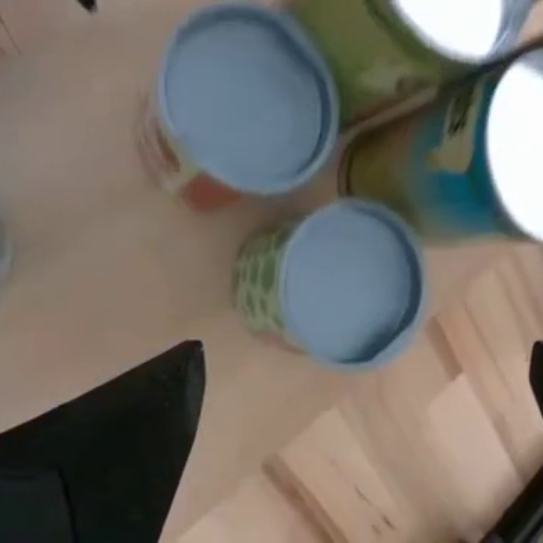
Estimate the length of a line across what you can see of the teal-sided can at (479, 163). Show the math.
Real span ~ 5.6 cm
Endpoints: (448, 98), (516, 237)
Span in pixels = sqrt((516 - 448)**2 + (237 - 98)**2) = 155 px
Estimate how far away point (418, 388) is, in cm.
32.2
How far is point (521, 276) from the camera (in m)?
0.370
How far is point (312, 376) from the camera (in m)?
0.237
